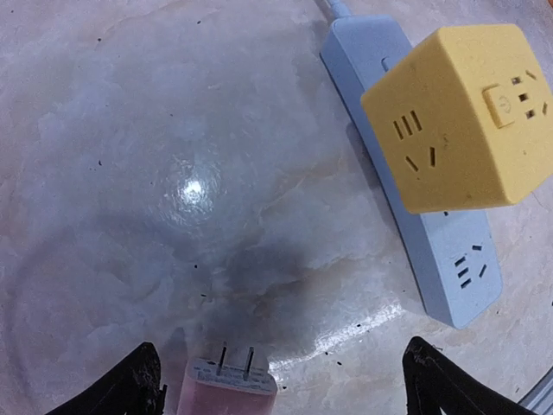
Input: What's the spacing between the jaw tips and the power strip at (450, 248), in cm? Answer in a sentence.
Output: Distance from the claw tips to the power strip at (450, 248) is estimated at 10 cm.
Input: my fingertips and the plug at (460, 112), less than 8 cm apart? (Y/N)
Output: N
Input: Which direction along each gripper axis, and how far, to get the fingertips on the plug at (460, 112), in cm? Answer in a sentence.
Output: The fingertips will meet the plug at (460, 112) after a gripper-frame move of 5 cm to the right, 8 cm up and 2 cm forward.
